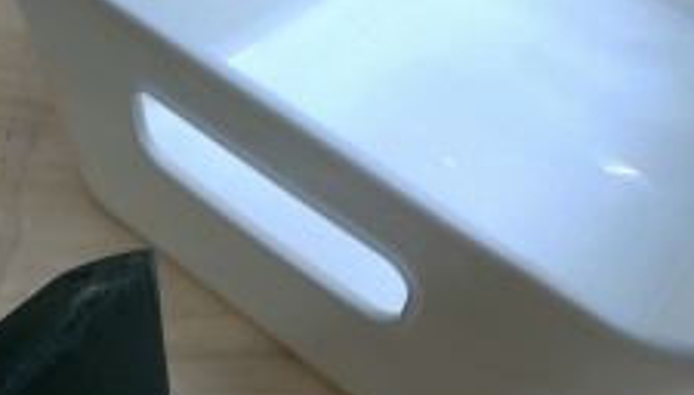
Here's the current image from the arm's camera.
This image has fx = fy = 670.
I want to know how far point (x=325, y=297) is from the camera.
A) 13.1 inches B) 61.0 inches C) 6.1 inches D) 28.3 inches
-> C)
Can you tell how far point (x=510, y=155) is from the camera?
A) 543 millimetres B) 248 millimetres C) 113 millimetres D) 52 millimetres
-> B)
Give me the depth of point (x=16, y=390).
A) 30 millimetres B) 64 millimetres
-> B)
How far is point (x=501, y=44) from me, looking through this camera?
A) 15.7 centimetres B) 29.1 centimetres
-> B)
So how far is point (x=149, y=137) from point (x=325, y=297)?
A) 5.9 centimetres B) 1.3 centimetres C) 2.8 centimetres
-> A)
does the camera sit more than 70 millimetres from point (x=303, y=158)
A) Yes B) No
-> A)
